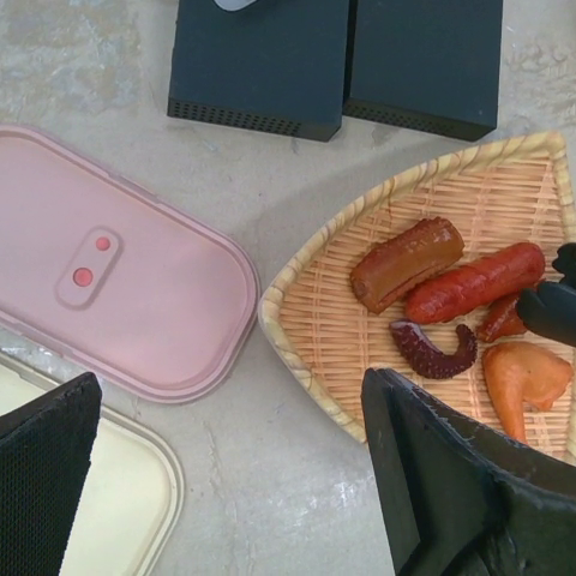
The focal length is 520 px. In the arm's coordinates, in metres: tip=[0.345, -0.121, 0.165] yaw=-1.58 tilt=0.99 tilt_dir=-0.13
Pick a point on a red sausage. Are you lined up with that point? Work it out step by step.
Red sausage: at (508, 270)
Where the gripper would land, going straight down: (201, 369)
Offset right in the image ≈ 0.177 m
Offset up in the image ≈ 0.059 m
Image right, in the arm's axes = (cos(yaw), sin(yaw)) = (cos(-1.58), sin(-1.58)) = (-0.009, -1.000)
Image up, in the arm's axes = (-sin(yaw), cos(yaw)) = (1.000, -0.009)
Move = offset right · image right + offset up · image up = 0.177 · (-0.009, -1.000) + 0.059 · (1.000, -0.009) = (0.057, -0.178) m
New position = tip + move = (0.345, -0.121) + (0.057, -0.178) = (0.402, -0.299) m
Length of the move = √(0.057² + (-0.178)²) = 0.187 m
Lined up (within 0.02 m)? 0.187 ≥ 0.02, so no
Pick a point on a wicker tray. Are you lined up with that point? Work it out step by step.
Wicker tray: at (493, 186)
Where the gripper would land, going straight down: (201, 369)
Offset right in the image ≈ 0.176 m
Offset up in the image ≈ 0.113 m
Image right, in the arm's axes = (cos(yaw), sin(yaw)) = (cos(-1.58), sin(-1.58)) = (-0.009, -1.000)
Image up, in the arm's axes = (-sin(yaw), cos(yaw)) = (1.000, -0.009)
Move = offset right · image right + offset up · image up = 0.176 · (-0.009, -1.000) + 0.113 · (1.000, -0.009) = (0.111, -0.177) m
New position = tip + move = (0.345, -0.121) + (0.111, -0.177) = (0.456, -0.298) m
Length of the move = √(0.111² + (-0.177)²) = 0.209 m
Lined up (within 0.02 m)? 0.209 ≥ 0.02, so no
